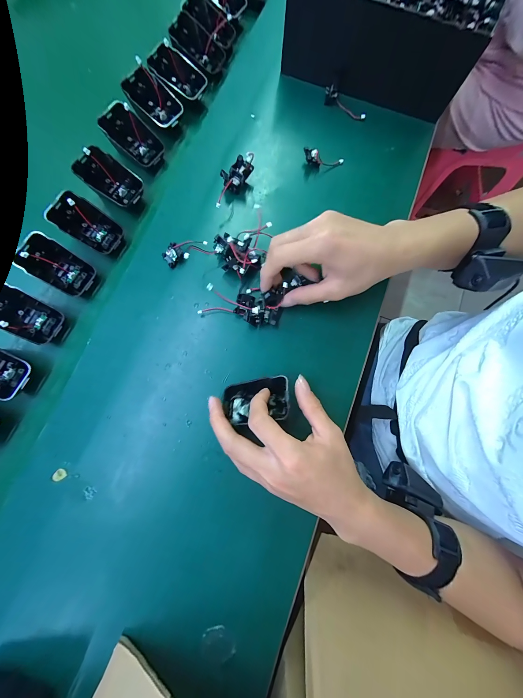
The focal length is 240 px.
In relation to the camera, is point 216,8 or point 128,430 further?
point 216,8

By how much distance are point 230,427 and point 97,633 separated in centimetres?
25.5

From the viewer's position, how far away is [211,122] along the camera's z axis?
0.350 metres

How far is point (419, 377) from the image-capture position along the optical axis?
0.310m

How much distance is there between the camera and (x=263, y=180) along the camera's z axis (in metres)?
0.316

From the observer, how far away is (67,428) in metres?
0.254

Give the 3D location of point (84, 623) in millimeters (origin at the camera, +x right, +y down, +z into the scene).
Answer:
(-177, 273, 244)

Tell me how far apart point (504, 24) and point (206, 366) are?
0.793 metres

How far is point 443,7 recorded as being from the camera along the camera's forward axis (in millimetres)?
278

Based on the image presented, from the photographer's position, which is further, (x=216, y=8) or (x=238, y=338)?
(x=216, y=8)

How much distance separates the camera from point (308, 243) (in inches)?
8.42

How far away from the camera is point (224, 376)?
273 mm

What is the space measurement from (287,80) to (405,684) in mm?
695

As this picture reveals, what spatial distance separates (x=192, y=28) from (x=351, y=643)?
74.9cm

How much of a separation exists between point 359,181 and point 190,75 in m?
0.266

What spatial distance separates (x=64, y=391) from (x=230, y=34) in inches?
21.46

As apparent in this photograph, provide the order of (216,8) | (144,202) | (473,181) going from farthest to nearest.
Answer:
(473,181) > (216,8) > (144,202)

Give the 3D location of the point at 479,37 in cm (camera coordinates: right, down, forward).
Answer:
(23.5, -33.6, 26.4)

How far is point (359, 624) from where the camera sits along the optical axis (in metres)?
0.246

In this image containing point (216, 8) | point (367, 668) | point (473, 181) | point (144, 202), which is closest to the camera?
point (367, 668)

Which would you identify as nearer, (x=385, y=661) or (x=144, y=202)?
(x=385, y=661)

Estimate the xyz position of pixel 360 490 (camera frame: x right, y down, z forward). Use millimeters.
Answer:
(88, 125, 217)

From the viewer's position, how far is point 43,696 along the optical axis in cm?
21.2
